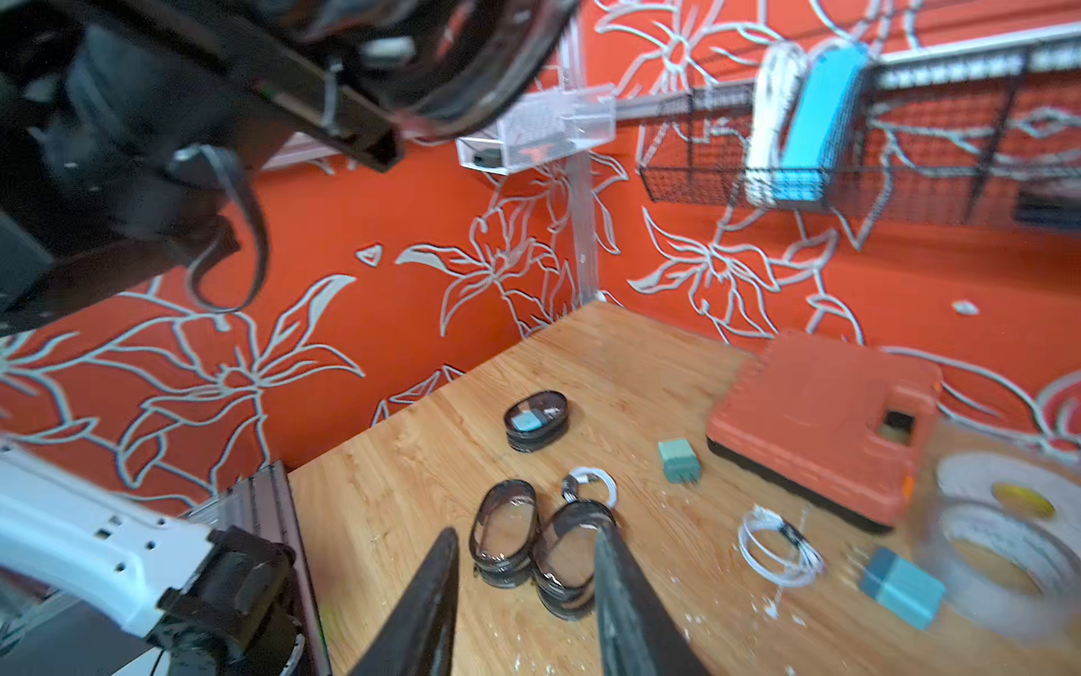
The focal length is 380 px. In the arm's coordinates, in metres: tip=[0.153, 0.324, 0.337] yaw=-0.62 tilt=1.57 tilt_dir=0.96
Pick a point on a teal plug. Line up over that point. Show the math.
Teal plug: pixel (677, 454)
Spot straight below the gripper: below the picture
Error right in the picture ≈ 0.143 m
Error up in the picture ≈ 0.305 m
Picture right, in the arm's axes = (cos(yaw), sin(yaw)) = (cos(-0.62), sin(-0.62)) = (0.814, -0.581)
Picture up, in the arm's axes = (-sin(yaw), cos(yaw)) = (0.581, 0.814)
Move = error right * picture right + error up * picture up = 0.143 * (0.814, -0.581) + 0.305 * (0.581, 0.814) = (0.294, 0.165) m
Goal = tip + move = (0.153, 0.324) + (0.294, 0.165) = (0.447, 0.489) m
Distance to move = sqrt(0.294^2 + 0.165^2) = 0.337 m
Lined up before moving (within 0.02 m)? 0.337 >= 0.02, so no
